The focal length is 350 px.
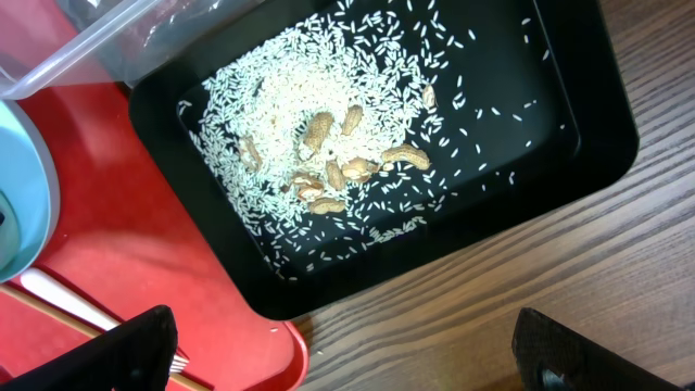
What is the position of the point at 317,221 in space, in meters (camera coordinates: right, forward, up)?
(-0.020, 0.269, -0.020)

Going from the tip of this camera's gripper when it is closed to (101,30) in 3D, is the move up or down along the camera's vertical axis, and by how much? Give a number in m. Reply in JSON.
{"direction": "up", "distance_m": 0.103}

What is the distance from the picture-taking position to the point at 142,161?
0.871 feet

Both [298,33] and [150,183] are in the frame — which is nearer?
[298,33]

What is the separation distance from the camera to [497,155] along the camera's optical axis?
247mm

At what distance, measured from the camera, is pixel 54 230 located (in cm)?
28.5

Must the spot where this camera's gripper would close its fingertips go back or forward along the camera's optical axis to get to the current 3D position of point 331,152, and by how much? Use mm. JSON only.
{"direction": "forward", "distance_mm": 154}

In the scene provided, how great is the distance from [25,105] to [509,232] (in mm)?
374

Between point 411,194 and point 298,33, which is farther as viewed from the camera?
point 411,194

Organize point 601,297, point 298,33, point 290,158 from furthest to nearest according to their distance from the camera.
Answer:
point 601,297 > point 290,158 > point 298,33

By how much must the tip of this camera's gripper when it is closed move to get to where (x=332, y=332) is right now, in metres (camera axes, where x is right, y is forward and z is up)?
(-0.009, 0.206, -0.084)

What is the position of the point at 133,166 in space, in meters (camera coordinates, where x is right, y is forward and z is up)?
(-0.161, 0.268, 0.021)

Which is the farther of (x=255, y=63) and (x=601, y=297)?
(x=601, y=297)

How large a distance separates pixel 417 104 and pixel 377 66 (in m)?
0.037

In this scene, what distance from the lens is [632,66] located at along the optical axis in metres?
0.226

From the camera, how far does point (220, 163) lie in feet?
0.858

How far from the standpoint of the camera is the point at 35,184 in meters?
0.266

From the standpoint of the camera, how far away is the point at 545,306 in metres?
0.280

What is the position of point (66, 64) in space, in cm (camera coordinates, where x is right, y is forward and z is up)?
(-12.0, 15.1, 5.6)

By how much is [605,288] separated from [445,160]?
16.6 centimetres

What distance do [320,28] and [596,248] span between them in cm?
25.6

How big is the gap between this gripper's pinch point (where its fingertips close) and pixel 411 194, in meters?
0.174

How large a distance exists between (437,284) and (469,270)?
2.7 cm

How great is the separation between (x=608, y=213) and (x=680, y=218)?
0.164 feet

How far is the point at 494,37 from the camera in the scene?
8.86 inches

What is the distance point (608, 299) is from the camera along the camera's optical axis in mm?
275

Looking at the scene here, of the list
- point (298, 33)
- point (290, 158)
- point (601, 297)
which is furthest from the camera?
point (601, 297)
